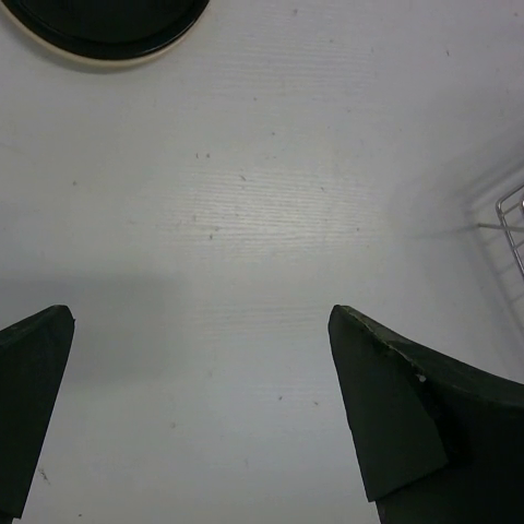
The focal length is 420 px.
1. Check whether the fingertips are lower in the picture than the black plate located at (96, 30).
Yes.
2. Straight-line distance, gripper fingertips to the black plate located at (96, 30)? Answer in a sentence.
The black plate is 0.212m away.
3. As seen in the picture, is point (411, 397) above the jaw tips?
No.
